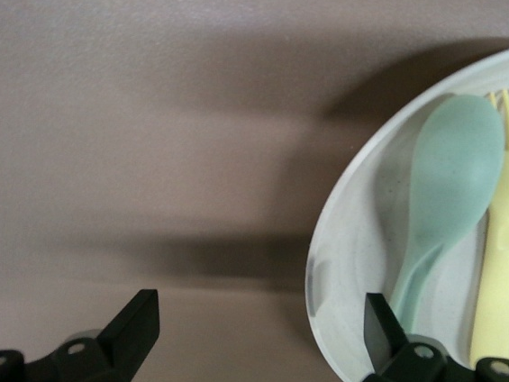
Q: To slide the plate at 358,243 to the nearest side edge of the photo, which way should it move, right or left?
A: right
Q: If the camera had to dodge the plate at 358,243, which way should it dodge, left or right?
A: left
